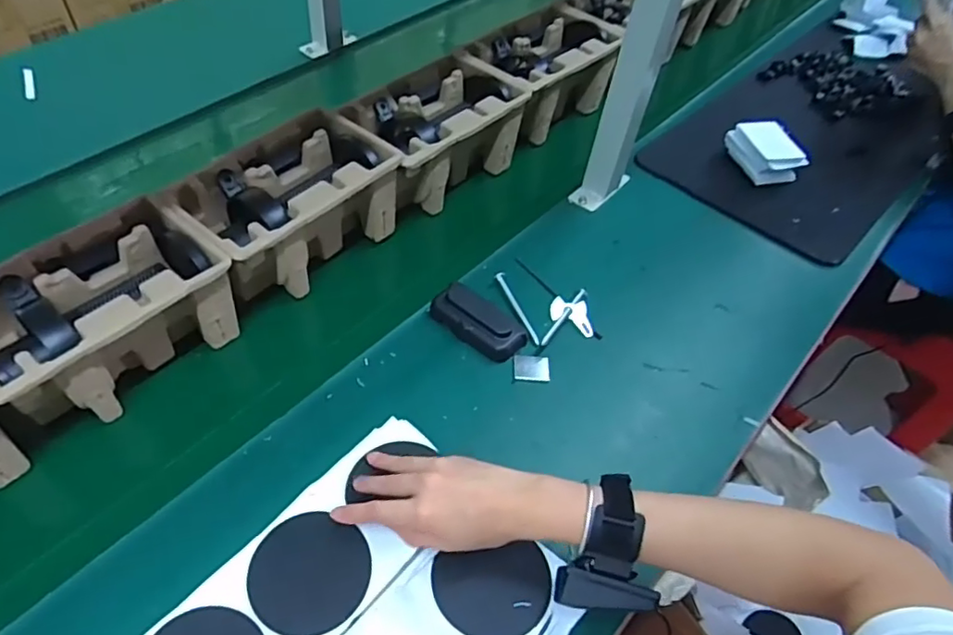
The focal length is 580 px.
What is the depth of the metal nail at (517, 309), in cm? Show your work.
Edge pixels: (497, 273), (538, 347)
True span ≈ 9.5 cm
Apparent span = √((538 − 497)² + (347 − 273)²) = 85 px
Distance = focal length × true span / apparent span = 580 × 9.5 / 85 = 64.8 cm
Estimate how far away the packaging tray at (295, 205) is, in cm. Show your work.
Edge pixels: (231, 277), (400, 157)
True span ≈ 23.2 cm
Apparent span = √((400 − 231)² + (277 − 157)²) = 207 px
Distance = focal length × true span / apparent span = 580 × 23.2 / 207 = 65.0 cm
